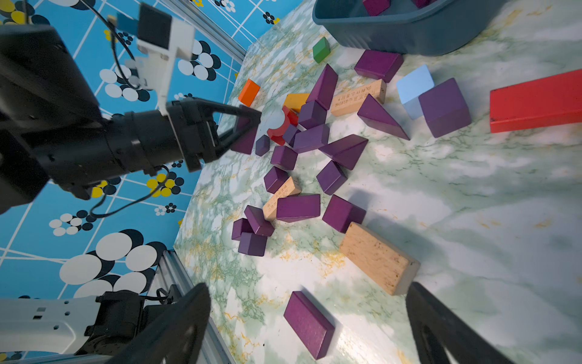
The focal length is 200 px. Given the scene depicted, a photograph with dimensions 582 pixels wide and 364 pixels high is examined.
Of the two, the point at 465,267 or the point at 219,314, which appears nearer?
the point at 465,267

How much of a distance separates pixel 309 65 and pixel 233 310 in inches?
16.55

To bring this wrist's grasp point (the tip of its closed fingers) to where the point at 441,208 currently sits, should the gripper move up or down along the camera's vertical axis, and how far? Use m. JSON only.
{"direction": "up", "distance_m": 0.026}

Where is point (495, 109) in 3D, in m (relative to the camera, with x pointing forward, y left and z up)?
(0.158, -0.150, 0.050)

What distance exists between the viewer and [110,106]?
563 millimetres

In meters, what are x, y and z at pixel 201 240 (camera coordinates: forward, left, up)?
(0.482, 0.240, -0.140)

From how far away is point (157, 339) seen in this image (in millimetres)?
66

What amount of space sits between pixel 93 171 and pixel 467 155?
343mm

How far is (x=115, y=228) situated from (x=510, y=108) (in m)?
0.84

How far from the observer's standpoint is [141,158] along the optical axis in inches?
8.28

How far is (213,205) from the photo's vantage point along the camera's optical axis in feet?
1.64

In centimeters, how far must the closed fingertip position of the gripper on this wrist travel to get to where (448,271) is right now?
12.9

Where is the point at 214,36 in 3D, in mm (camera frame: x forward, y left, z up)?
(705, 308, 460)

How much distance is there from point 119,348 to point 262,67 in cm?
63.9

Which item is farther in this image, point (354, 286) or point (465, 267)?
point (354, 286)

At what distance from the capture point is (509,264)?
0.450 feet

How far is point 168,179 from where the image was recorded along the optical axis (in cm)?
65.4

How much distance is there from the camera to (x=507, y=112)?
0.15 metres

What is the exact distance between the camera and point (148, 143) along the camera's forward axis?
20.9cm

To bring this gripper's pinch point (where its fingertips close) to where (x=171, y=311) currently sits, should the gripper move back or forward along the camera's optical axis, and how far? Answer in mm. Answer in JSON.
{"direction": "back", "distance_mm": 22}

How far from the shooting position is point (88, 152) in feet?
0.62

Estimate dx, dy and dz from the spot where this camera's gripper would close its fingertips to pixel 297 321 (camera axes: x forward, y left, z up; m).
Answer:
(0.120, 0.006, -0.091)

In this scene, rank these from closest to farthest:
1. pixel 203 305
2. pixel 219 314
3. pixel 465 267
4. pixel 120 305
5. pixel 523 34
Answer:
pixel 203 305
pixel 465 267
pixel 523 34
pixel 219 314
pixel 120 305

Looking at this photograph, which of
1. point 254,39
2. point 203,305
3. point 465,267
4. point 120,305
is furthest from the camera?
point 254,39

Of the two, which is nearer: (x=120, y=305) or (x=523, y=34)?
(x=523, y=34)

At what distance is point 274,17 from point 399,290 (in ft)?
2.36
